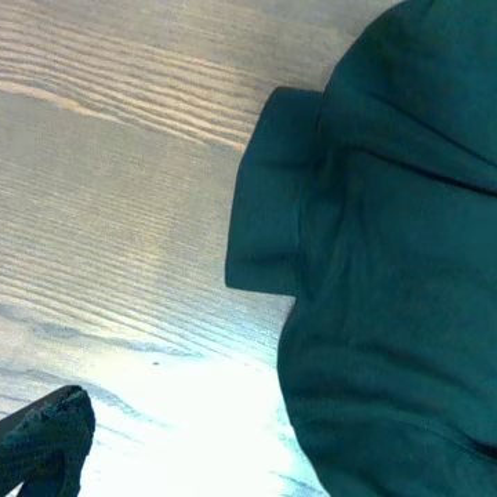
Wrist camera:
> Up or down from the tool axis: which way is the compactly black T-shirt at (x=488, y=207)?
It's down in the gripper's frame.
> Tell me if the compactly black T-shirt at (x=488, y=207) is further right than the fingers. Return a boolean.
true
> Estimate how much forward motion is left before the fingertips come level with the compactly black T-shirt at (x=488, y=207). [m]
Something like 0.310 meters.
